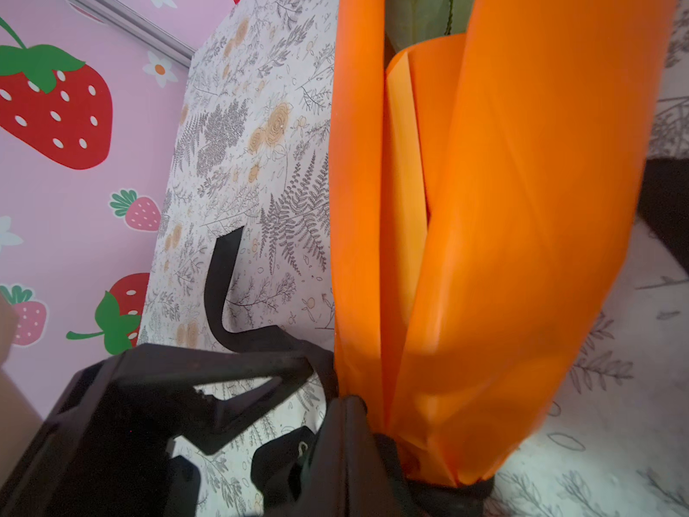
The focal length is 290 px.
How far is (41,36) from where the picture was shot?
18.85 inches

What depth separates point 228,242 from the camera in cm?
33.2

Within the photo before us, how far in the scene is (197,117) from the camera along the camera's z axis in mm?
499

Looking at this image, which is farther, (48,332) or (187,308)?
(48,332)

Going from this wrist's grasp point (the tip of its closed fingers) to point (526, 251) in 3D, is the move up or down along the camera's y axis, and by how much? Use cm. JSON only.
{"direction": "up", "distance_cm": 5.0}

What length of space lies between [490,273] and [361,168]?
7.1 centimetres

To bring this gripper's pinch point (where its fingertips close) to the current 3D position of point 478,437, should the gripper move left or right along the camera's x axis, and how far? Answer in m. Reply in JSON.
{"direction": "right", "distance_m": 0.048}

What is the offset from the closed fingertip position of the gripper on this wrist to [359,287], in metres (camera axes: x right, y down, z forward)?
(0.007, -0.036, 0.033)

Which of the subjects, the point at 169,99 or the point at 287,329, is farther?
the point at 169,99

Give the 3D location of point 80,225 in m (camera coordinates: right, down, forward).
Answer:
(-0.478, -0.057, 0.528)

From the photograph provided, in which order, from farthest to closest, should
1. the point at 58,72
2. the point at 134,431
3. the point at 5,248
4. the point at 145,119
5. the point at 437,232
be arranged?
1. the point at 145,119
2. the point at 58,72
3. the point at 5,248
4. the point at 134,431
5. the point at 437,232

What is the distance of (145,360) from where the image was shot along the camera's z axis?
0.131 meters

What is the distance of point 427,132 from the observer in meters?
0.115

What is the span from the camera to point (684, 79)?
0.104 m

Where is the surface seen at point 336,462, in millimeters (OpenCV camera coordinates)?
(-2, 45, 69)

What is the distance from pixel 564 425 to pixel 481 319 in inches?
2.64

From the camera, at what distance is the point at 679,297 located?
0.323 ft

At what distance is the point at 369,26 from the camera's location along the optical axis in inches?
5.35

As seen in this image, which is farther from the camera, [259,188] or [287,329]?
[259,188]

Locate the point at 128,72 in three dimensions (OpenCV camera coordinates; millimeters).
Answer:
(-425, -342, 565)

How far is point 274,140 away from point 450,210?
26.3 cm

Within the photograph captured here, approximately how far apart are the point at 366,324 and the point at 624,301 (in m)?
0.098

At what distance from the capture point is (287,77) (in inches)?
12.04

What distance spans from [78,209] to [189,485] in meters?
0.586

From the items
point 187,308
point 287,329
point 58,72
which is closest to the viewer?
point 287,329

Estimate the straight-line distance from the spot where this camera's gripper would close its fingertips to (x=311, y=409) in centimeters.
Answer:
12.8

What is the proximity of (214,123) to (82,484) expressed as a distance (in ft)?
1.447
